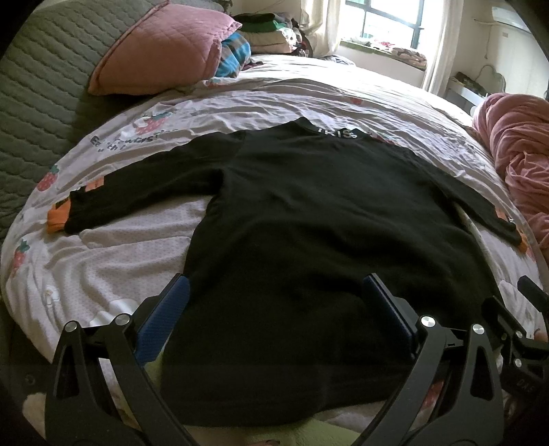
- strawberry-print sheet (x, y): (x=102, y=268)
- pixel of the blue striped cloth: (x=233, y=55)
